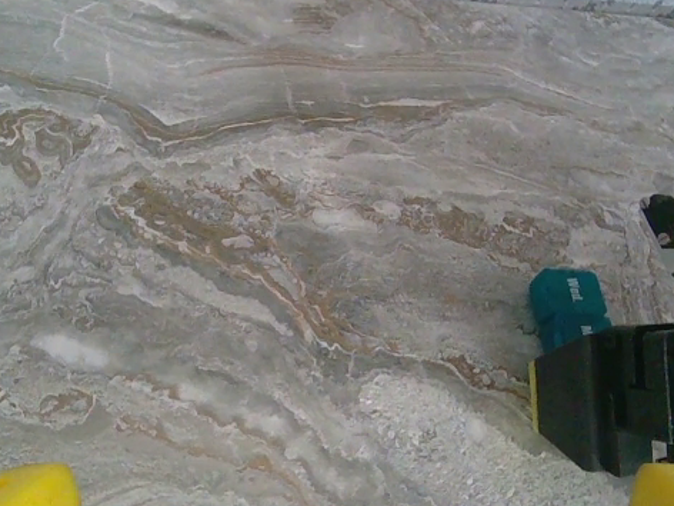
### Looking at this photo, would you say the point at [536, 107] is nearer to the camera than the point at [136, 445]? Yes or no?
no

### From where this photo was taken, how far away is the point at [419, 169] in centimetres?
about 36.3 cm

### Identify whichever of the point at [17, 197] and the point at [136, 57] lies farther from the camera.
the point at [136, 57]

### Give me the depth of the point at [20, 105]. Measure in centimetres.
about 30.6 cm

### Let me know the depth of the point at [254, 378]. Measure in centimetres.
about 26.8 cm

